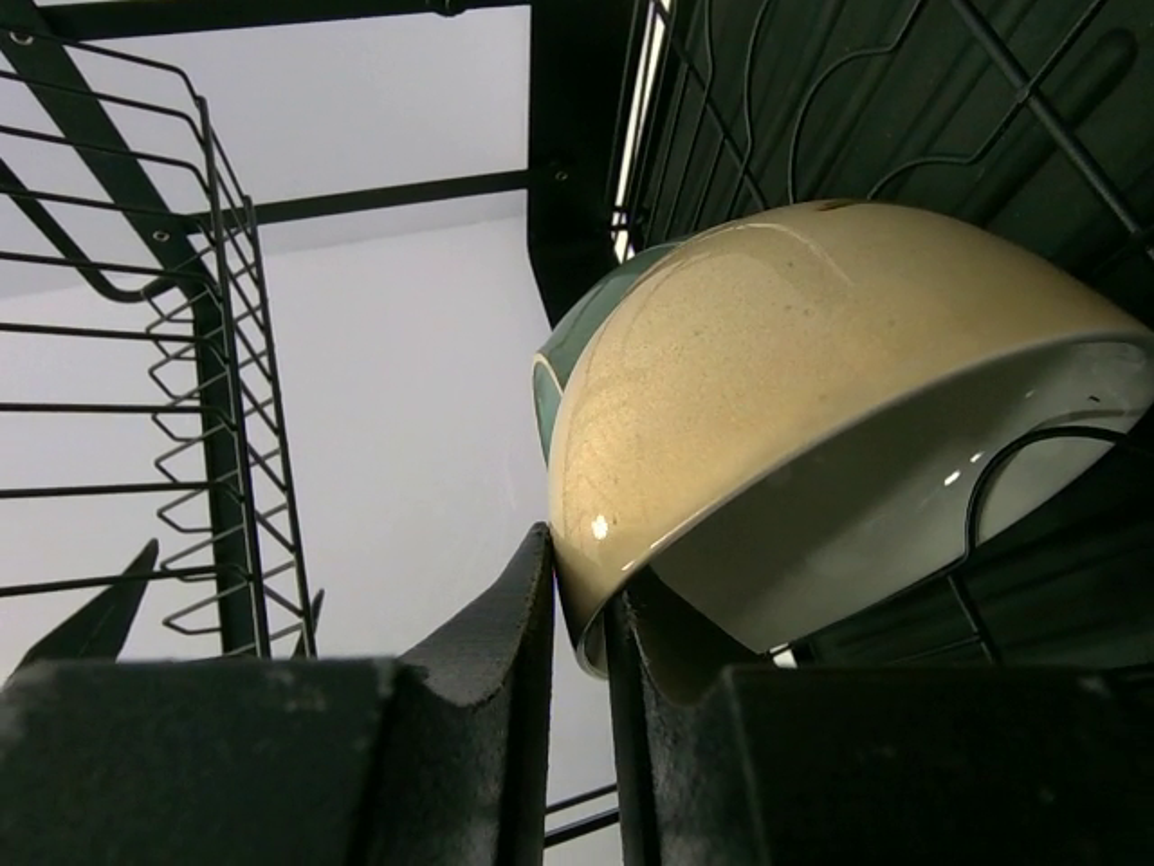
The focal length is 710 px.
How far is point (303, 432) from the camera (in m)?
0.721
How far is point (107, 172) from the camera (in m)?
0.272
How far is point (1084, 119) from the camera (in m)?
0.159
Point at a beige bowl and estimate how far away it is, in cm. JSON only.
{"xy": [783, 415], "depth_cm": 10.2}
